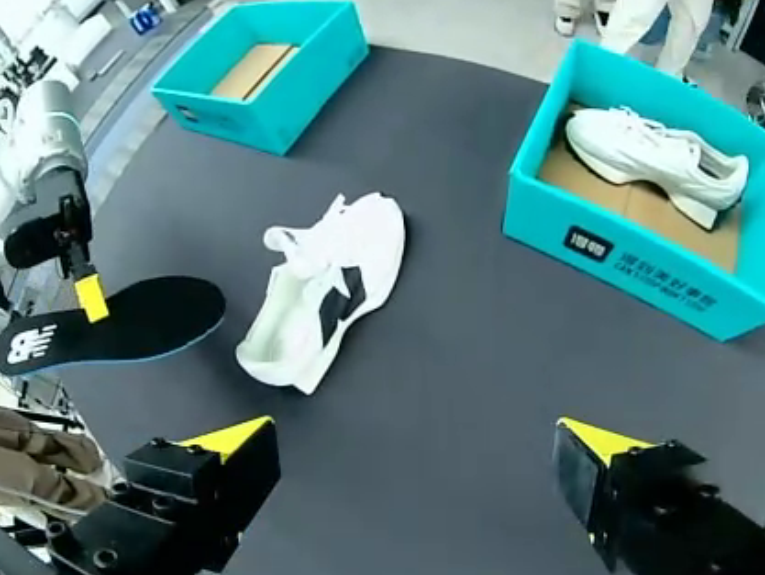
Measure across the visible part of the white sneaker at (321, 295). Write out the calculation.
True size ≈ 24.5 cm
Edge pixels: (299, 388), (344, 202)
Apparent size = √((344 - 299)² + (388 - 202)²) = 191 px
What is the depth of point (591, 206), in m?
0.366
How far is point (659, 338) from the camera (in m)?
0.438
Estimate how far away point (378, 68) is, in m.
0.674
